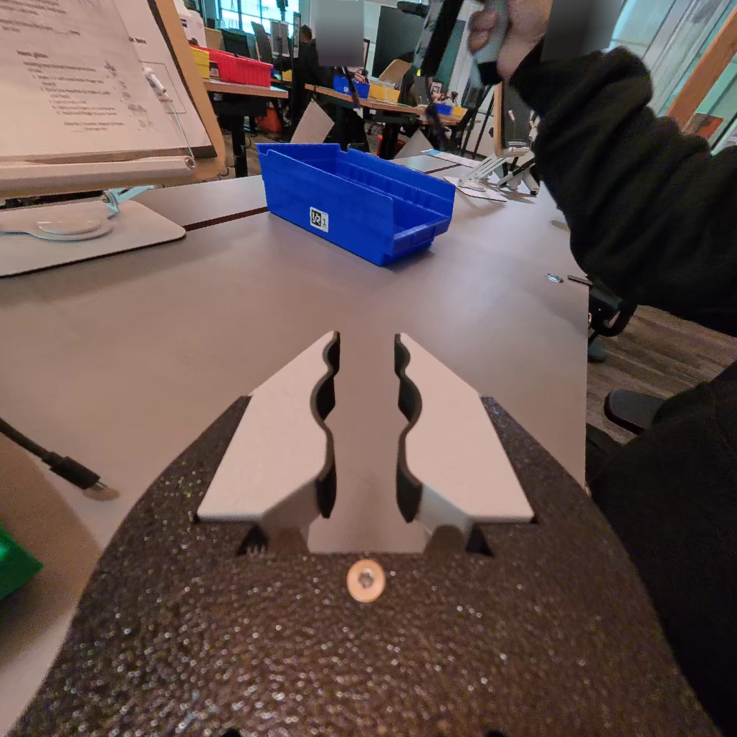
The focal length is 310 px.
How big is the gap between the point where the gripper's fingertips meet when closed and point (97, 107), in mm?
395

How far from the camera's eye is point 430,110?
1.614ft

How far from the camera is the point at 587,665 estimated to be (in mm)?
42

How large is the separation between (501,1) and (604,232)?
0.882 ft

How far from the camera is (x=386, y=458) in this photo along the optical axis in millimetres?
247

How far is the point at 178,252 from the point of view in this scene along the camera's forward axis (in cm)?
41.6

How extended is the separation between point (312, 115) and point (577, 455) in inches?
145.51

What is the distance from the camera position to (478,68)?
0.369 meters

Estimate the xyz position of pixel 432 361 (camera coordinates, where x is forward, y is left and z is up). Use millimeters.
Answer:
(113, -23, 2)

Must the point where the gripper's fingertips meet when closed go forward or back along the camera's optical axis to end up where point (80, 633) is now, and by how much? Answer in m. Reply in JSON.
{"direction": "back", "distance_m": 0.105}

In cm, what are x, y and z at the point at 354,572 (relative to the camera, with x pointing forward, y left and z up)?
(5.2, 0.2, -3.4)

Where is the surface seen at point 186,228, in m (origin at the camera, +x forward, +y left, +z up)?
(0.474, 0.279, 0.215)

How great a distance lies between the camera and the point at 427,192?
0.579 metres

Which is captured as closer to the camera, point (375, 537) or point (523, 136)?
point (375, 537)

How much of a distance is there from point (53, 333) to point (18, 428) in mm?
107

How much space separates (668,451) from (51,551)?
0.403 metres

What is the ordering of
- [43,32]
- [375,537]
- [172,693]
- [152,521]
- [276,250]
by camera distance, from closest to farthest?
[172,693] → [152,521] → [375,537] → [43,32] → [276,250]

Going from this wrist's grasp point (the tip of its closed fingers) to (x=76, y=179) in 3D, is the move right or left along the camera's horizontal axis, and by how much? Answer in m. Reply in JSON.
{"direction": "left", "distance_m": 0.276}

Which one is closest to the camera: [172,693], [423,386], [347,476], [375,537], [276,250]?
[172,693]

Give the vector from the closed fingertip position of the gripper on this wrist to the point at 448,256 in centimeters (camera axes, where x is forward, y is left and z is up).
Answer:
(42.5, -14.9, 19.4)

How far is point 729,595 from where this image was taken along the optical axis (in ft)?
0.508

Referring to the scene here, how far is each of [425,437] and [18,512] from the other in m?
0.246

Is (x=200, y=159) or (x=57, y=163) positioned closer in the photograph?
(x=57, y=163)

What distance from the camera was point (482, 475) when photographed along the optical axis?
72mm

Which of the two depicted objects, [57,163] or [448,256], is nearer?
[57,163]

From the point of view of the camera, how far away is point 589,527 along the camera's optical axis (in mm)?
62

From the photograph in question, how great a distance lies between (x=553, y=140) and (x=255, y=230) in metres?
0.433
